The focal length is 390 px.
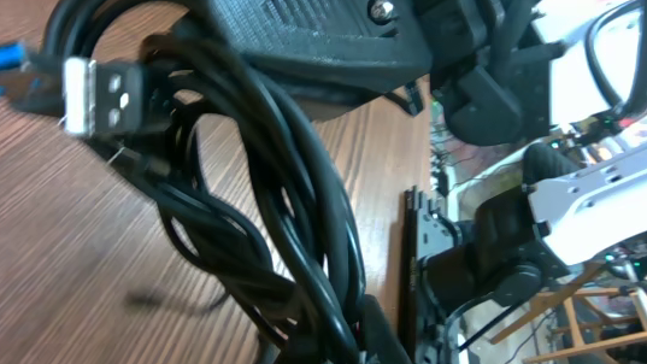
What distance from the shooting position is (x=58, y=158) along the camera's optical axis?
10.46 inches

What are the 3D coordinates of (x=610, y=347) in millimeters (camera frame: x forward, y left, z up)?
(1909, -1469, -849)

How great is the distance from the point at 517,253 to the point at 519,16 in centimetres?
24.3

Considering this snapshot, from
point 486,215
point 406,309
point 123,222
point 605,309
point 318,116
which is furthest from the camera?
point 605,309

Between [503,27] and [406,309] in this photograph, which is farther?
[406,309]

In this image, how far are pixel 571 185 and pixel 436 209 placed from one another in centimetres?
22.4

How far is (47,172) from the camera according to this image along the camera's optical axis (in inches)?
10.14

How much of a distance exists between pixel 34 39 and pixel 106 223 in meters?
0.152

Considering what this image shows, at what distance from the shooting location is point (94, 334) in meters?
0.232

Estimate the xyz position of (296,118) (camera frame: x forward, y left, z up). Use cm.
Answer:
(8.4, 0.5, 1.3)

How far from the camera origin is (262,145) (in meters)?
0.085

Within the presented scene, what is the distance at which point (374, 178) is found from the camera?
50.1cm

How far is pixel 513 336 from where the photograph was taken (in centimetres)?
215.1

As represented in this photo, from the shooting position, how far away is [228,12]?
0.088m

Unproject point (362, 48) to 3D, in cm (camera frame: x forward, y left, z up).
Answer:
(11.4, -1.1, 3.9)

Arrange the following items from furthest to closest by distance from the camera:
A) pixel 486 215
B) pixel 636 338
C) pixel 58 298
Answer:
pixel 636 338 > pixel 486 215 > pixel 58 298

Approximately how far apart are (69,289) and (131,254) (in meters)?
0.040

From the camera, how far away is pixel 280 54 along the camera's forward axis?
0.314ft

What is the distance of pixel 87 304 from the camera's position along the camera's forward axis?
0.237 meters

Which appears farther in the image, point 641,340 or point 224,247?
point 641,340

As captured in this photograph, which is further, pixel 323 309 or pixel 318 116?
pixel 318 116

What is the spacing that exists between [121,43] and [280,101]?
1.069 feet

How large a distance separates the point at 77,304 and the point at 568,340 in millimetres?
2768
